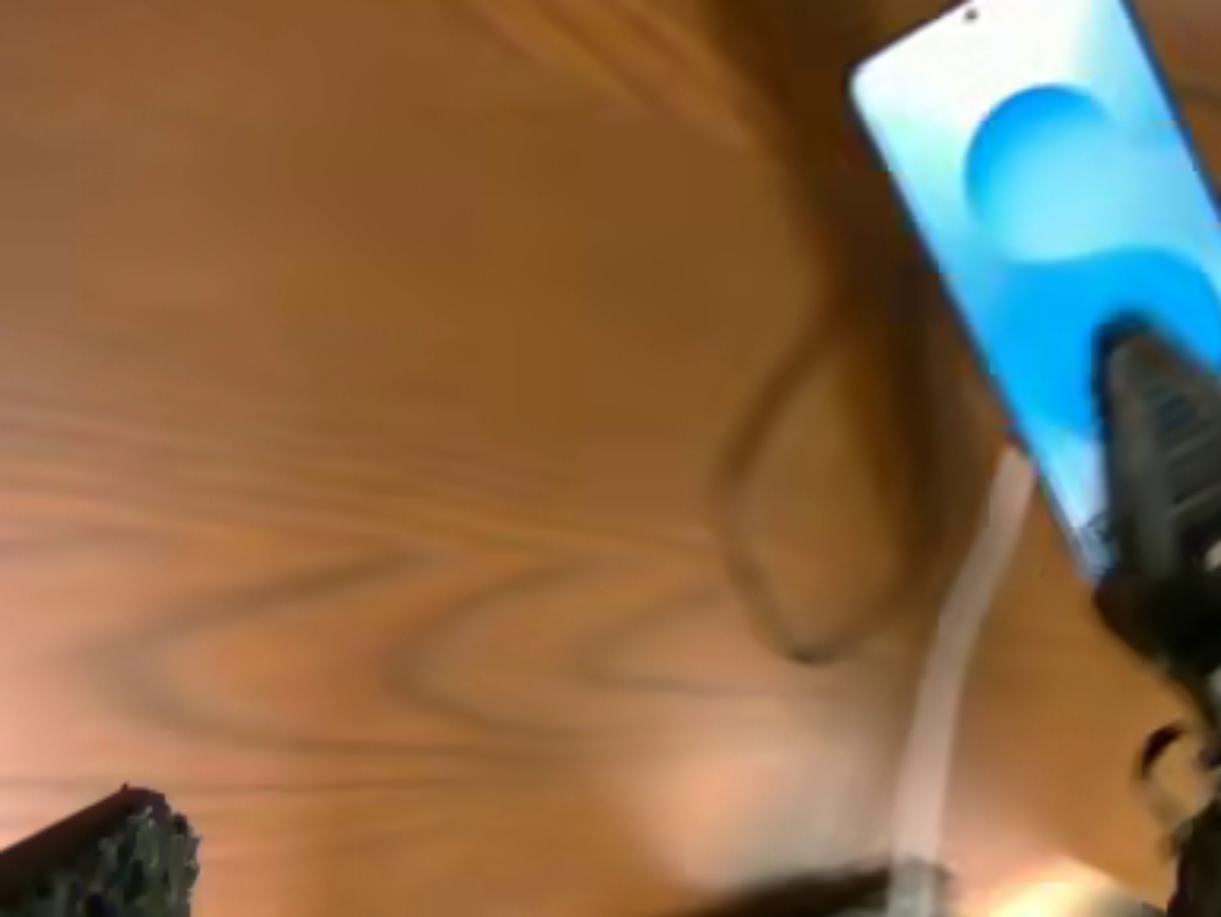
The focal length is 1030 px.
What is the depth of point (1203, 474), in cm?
27.7
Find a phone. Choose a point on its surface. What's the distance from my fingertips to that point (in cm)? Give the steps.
Where the fingertips would meet: pixel (684, 856), depth ≈ 9.5 cm
Phone: pixel (1013, 103), depth ≈ 27.6 cm
Ahead = object depth - fingertip depth = 27.6 - 9.5 = 18.1 cm
Right of the fingertips ≈ 8.6 cm
Down from the fingertips ≈ -13.8 cm
Distance = √(ahead² + right² + down²) = √(18.1² + 8.6² + (-13.8)²) = 24.3 cm
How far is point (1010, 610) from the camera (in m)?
0.702
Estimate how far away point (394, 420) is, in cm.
35.3
